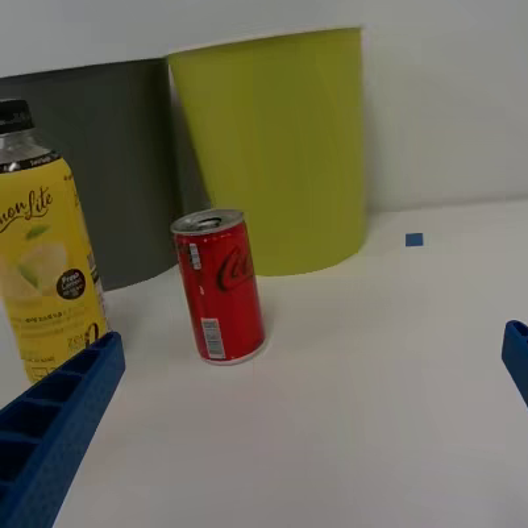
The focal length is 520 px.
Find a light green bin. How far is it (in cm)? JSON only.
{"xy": [275, 150], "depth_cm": 47.6}
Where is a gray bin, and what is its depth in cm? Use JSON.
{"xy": [107, 165], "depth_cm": 50.5}
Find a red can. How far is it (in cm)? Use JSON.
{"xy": [220, 286], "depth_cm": 35.8}
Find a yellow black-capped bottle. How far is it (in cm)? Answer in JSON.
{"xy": [45, 264], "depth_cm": 34.4}
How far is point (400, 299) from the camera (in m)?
0.441
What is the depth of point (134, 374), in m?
0.382
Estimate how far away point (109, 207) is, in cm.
51.8
